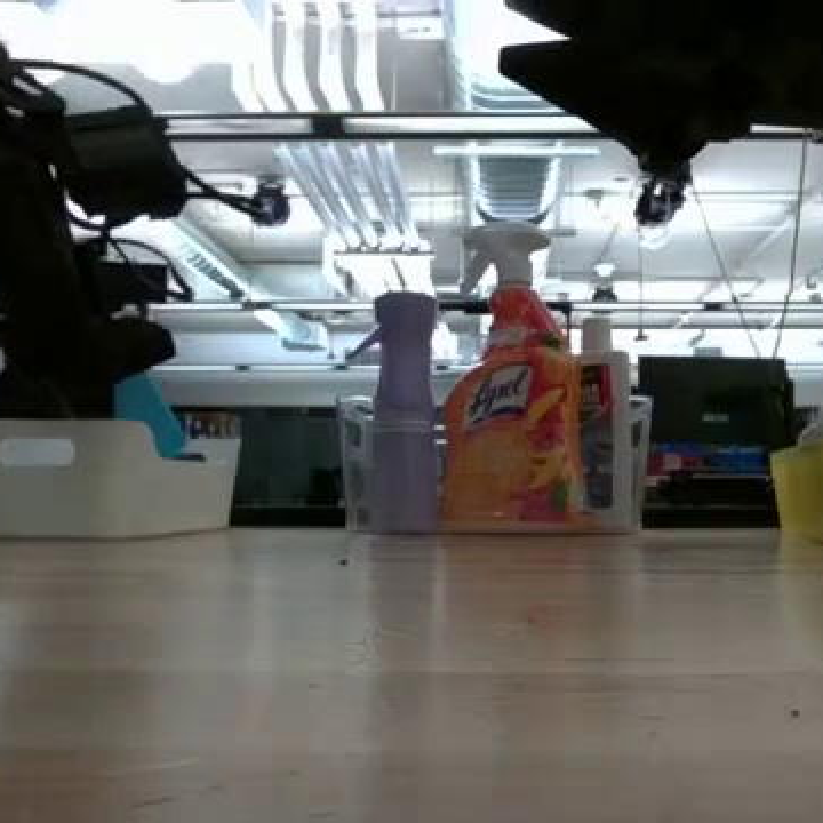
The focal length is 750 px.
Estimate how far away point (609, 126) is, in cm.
33.2
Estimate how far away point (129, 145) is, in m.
0.49
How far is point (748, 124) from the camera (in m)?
0.30
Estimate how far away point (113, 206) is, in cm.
50.0
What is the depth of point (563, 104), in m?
0.33
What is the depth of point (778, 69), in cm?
23.5
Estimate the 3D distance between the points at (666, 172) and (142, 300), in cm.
38.2
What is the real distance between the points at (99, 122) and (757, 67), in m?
0.45
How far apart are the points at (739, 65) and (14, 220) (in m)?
0.44
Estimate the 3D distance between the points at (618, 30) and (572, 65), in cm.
8.2
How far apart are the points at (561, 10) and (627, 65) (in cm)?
8.6
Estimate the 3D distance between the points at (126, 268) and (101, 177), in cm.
6.7
